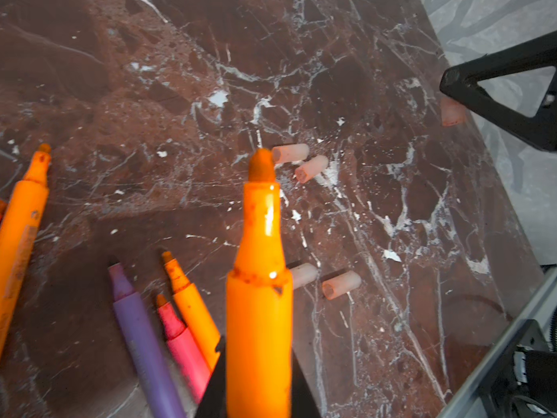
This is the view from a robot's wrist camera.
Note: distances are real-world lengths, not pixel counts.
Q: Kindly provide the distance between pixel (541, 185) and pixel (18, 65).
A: approx. 80.3 centimeters
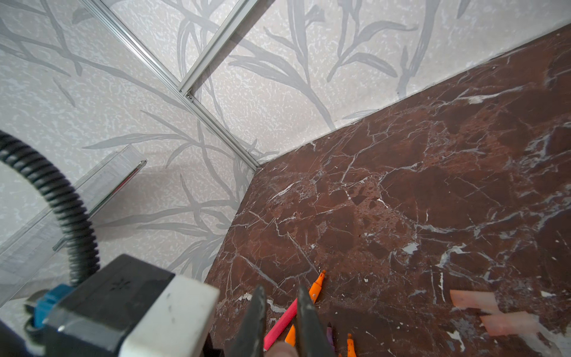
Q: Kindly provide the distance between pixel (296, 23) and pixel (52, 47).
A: approx. 63.5 centimeters
